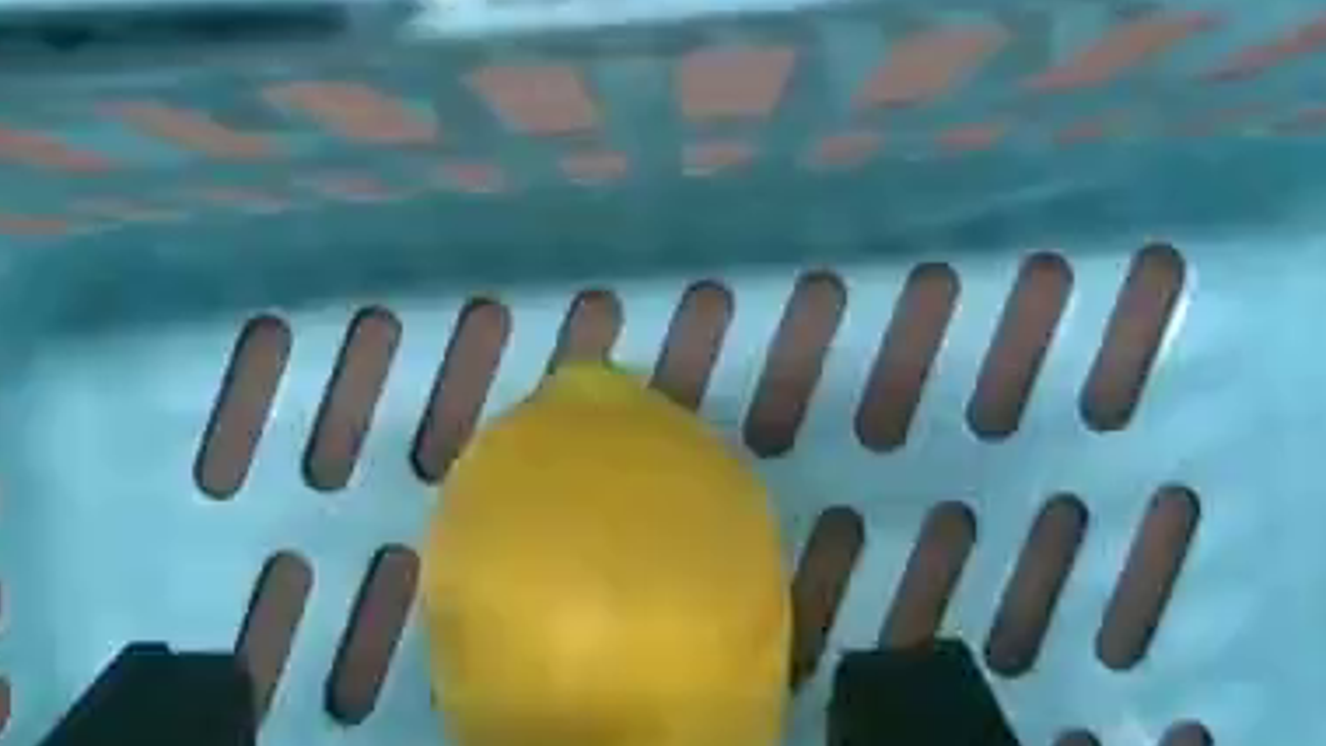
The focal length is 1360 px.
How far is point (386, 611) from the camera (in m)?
0.271
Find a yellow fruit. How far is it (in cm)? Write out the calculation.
Location: (610, 618)
Endpoints: (428, 625), (788, 625)
Apparent size = 788 − 428 = 360 px
Actual size ≈ 5.9 cm
Distance from the camera = focal length × actual size ÷ apparent size = 1360 × 5.9 ÷ 360 = 22.3 cm
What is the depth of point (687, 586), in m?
0.215
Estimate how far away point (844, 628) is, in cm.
26.5
